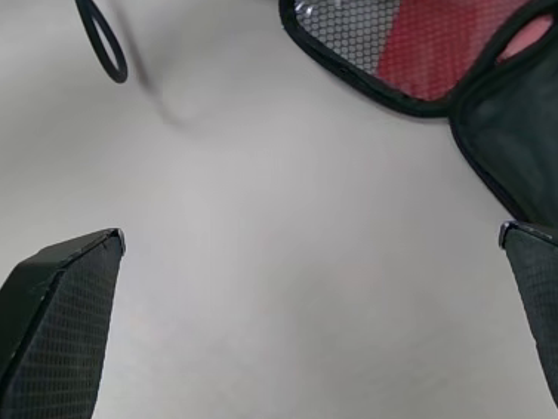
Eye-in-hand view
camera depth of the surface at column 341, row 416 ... 22.2 cm
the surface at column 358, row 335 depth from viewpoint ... 23.6 cm
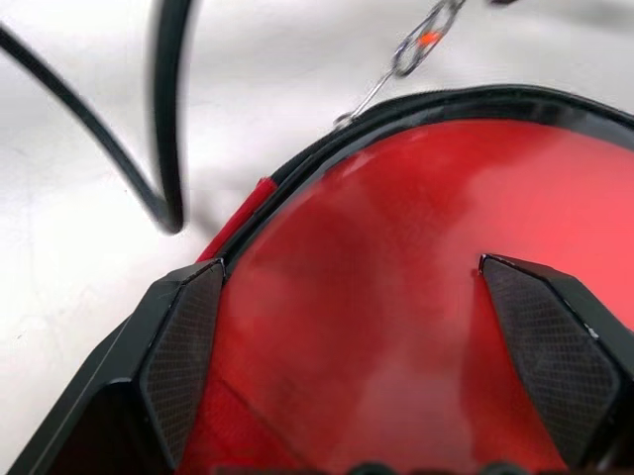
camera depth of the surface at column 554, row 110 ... 12.8 cm
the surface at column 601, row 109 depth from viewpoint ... 12.8 cm
